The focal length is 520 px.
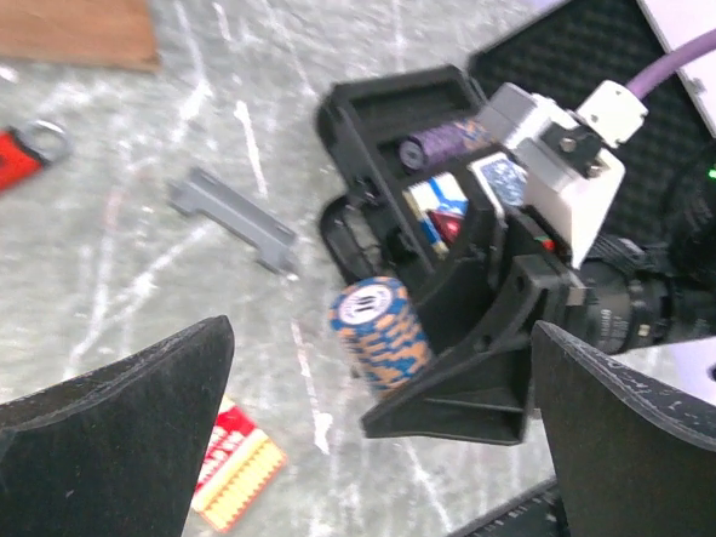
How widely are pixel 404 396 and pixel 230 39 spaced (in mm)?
417

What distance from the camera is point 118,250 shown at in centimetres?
40.0

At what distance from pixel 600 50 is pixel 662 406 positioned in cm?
62.5

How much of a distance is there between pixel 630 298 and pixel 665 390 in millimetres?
177

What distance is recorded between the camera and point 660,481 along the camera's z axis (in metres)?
0.072

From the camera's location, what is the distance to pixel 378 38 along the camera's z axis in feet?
2.093

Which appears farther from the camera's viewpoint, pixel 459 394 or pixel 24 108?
pixel 24 108

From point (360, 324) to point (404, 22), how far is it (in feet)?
1.819

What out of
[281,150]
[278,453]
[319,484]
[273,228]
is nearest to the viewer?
[278,453]

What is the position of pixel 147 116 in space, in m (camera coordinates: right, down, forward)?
(-0.174, -0.126, 0.447)

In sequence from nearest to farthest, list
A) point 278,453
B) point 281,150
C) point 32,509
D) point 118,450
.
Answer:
1. point 32,509
2. point 118,450
3. point 278,453
4. point 281,150

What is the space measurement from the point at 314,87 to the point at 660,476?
54.0 cm

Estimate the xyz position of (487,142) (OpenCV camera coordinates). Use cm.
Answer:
(14.7, -14.3, 58.2)

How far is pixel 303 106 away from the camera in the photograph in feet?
1.771

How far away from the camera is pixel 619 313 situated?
24.7 cm

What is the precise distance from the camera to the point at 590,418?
0.100 metres

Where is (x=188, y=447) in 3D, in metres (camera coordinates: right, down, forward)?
(-0.039, 0.041, 0.123)

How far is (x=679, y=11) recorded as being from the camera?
72.1 cm

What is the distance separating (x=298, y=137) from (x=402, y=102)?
0.132 meters

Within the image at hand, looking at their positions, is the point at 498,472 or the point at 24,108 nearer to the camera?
the point at 24,108

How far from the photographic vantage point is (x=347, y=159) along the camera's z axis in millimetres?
511

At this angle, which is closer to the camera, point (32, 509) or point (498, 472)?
point (32, 509)

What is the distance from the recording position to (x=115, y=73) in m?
0.446
